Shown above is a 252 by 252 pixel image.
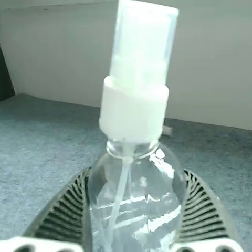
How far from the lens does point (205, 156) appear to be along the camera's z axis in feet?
1.233

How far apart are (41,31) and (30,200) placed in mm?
437

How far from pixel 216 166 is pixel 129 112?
0.311 m

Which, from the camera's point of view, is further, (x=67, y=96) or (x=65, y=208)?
(x=67, y=96)

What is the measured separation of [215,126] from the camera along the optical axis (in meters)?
0.460

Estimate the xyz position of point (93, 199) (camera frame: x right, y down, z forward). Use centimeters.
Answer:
(-1.4, 3.1, 10.3)

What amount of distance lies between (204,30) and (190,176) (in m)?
0.373

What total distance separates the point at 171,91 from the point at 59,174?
27.0cm

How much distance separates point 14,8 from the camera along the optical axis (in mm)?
619

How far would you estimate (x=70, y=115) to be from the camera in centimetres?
58.2

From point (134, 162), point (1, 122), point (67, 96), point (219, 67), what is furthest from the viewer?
point (67, 96)

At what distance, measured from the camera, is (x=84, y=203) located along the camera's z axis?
9.7 cm

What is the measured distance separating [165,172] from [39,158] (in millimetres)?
370

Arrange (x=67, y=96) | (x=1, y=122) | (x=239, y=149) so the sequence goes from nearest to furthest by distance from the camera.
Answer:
1. (x=239, y=149)
2. (x=1, y=122)
3. (x=67, y=96)

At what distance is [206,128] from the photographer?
1.494ft

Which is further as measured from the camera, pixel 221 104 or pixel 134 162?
pixel 221 104

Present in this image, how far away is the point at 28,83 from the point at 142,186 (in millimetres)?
707

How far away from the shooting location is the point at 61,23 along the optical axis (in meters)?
0.563

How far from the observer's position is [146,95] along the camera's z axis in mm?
77

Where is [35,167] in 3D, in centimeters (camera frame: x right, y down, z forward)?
(-14.7, 6.7, 40.2)

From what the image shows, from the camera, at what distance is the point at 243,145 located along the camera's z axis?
0.391 metres

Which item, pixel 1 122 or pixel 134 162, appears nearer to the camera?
pixel 134 162

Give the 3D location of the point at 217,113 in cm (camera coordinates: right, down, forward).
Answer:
(18.1, -2.4, 45.5)
